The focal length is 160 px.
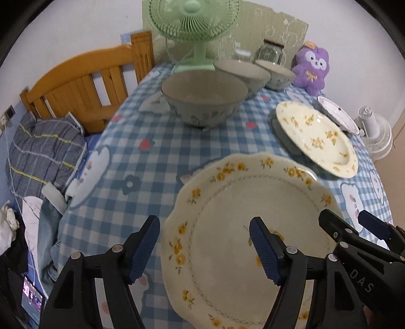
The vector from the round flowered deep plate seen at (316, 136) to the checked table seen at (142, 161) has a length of thirty-three centimetres.
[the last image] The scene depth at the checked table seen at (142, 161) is twenty centimetres.
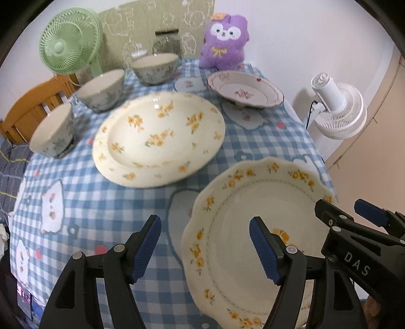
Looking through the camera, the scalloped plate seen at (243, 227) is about sixteen centimetres away.
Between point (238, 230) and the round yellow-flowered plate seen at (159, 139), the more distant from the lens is the round yellow-flowered plate seen at (159, 139).
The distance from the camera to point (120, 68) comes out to forty-two centimetres.
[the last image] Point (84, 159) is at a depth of twenty-two centimetres.
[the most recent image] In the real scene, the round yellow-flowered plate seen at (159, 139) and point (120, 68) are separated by forty-seven centimetres, point to point.
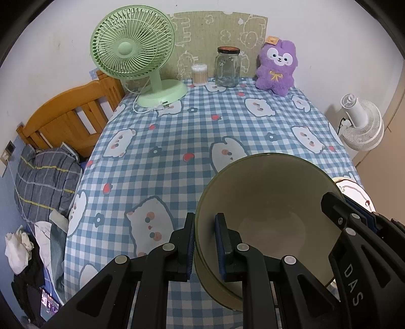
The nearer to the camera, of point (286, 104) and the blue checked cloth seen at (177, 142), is the blue checked cloth seen at (177, 142).
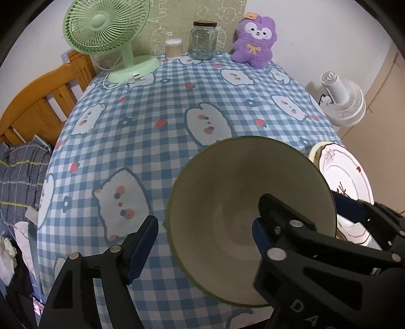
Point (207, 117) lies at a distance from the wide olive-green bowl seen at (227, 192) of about eighteen centimetres.
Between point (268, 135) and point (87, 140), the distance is thirty-five centimetres.
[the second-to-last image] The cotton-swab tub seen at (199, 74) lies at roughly forty-three centimetres from the camera.
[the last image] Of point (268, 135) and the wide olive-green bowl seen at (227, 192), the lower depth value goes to the wide olive-green bowl seen at (227, 192).
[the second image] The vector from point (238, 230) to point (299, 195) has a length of ten centimetres.
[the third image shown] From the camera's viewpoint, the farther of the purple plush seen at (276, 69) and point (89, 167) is the purple plush seen at (276, 69).
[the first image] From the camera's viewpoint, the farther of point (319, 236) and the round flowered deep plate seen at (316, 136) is the round flowered deep plate seen at (316, 136).
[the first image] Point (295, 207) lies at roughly sixteen centimetres from the camera.
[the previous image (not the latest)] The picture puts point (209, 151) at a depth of thirty-one centimetres.
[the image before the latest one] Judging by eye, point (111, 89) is forty-six centimetres from the camera.
